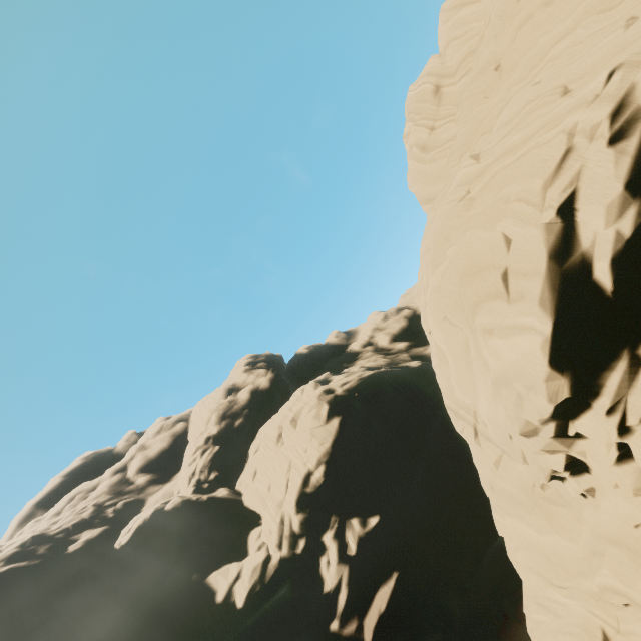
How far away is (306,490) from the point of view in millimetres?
44438

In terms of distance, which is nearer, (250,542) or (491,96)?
(491,96)

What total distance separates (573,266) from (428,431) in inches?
1807

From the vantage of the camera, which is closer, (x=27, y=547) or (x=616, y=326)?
(x=616, y=326)

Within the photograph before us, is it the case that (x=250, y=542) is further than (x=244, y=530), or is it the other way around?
(x=244, y=530)

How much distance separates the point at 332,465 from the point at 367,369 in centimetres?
2248

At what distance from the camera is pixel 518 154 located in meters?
11.8

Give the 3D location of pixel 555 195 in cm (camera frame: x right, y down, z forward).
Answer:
(760, -403, 1037)

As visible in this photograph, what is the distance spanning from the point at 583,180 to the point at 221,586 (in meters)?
56.2

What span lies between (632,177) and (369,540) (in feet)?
149

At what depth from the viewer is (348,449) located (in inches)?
1877

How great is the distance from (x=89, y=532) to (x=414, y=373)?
2577 inches

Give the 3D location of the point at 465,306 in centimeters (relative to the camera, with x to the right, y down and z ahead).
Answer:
(610, -57, 1351)

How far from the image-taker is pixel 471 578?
1502 inches

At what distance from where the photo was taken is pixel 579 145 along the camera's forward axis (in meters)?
9.86

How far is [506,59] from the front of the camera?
17219mm

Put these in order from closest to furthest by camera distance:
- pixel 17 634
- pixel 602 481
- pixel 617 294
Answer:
pixel 617 294 → pixel 602 481 → pixel 17 634

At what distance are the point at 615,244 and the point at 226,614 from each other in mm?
54252

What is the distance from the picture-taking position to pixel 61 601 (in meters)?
46.3

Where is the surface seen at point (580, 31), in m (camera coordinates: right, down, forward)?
(10.17, -11.30, 12.54)

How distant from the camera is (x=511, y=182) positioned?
11.4 meters

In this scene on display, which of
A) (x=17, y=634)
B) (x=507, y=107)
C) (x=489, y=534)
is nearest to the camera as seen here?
(x=507, y=107)

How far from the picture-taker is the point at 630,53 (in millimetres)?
9594
